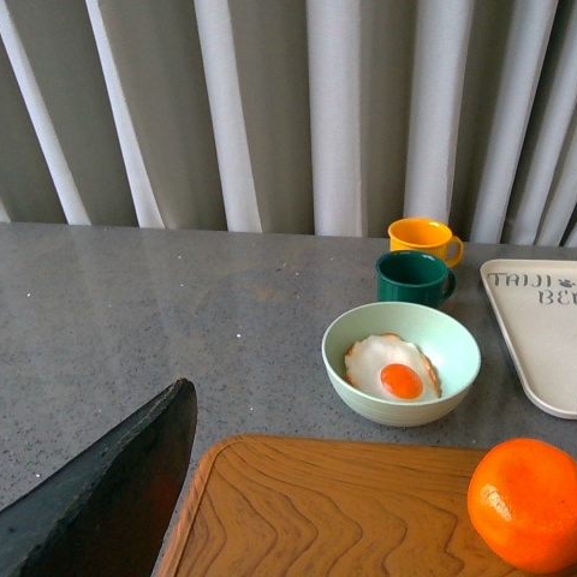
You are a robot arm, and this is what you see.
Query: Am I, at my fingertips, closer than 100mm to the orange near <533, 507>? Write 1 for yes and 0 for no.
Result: 0
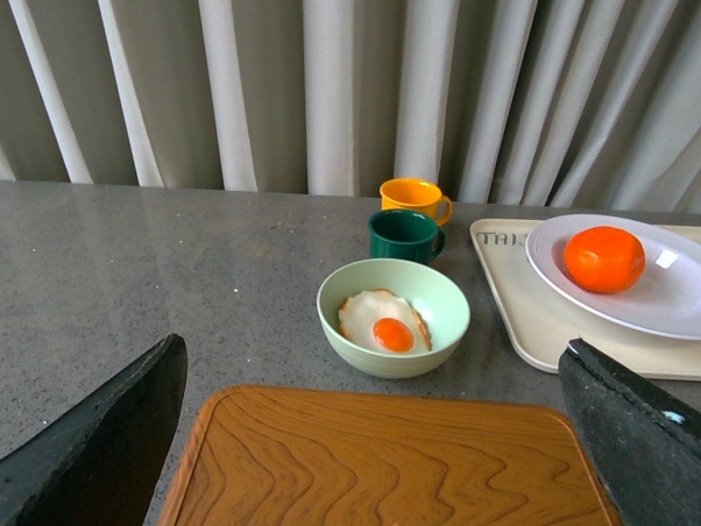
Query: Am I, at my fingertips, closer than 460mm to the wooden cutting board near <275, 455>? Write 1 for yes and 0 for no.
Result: 1
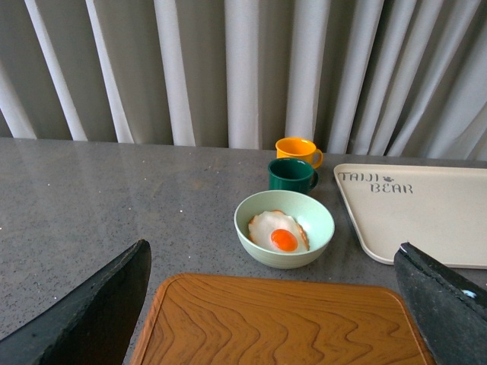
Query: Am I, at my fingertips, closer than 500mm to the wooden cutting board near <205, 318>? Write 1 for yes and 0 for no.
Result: 1
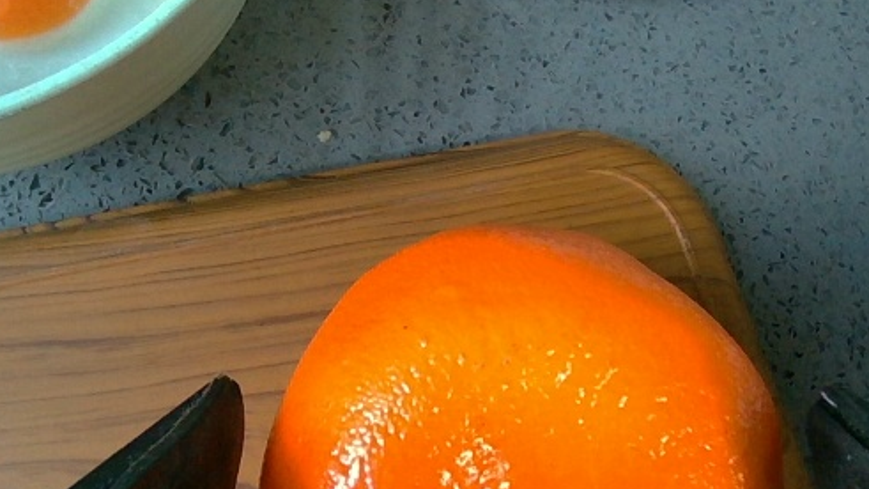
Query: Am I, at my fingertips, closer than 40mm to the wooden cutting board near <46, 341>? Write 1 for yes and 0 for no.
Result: 0
